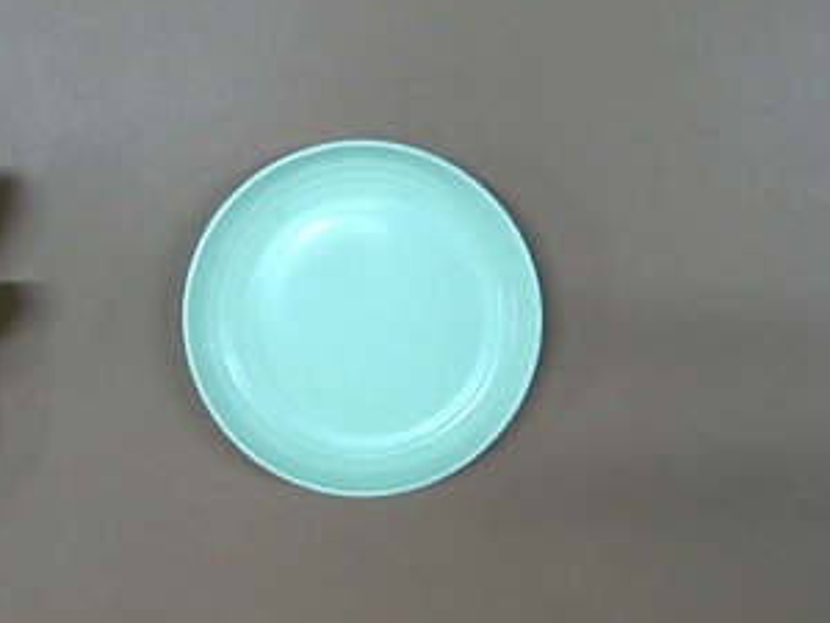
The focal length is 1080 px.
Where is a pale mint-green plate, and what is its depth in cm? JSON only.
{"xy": [363, 286], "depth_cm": 61.3}
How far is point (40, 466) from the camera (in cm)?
64.1
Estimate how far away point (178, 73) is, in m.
0.60
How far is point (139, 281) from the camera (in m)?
0.62
